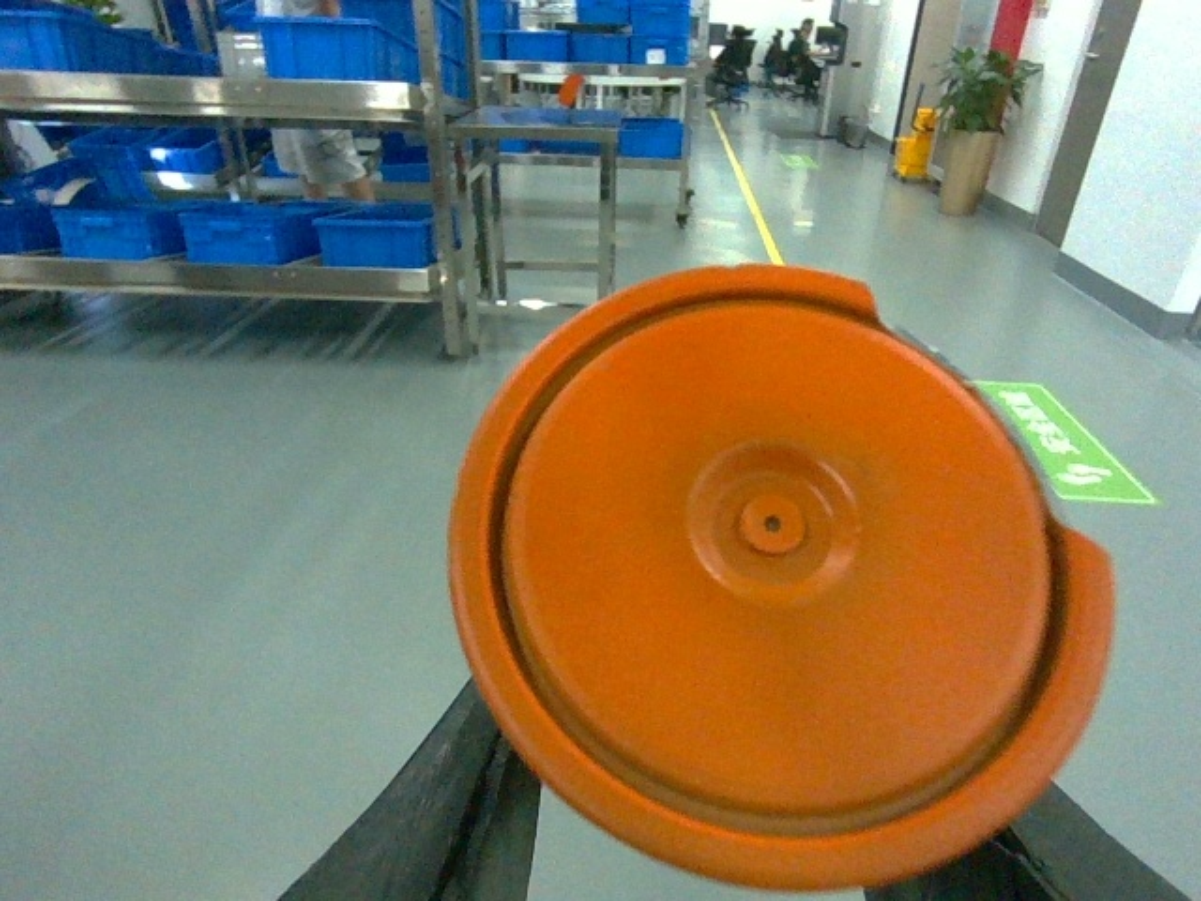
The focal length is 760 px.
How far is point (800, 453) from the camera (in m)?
0.067
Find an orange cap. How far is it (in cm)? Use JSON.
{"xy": [781, 618], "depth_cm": 6.8}
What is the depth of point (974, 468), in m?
0.066
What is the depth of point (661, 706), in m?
0.066
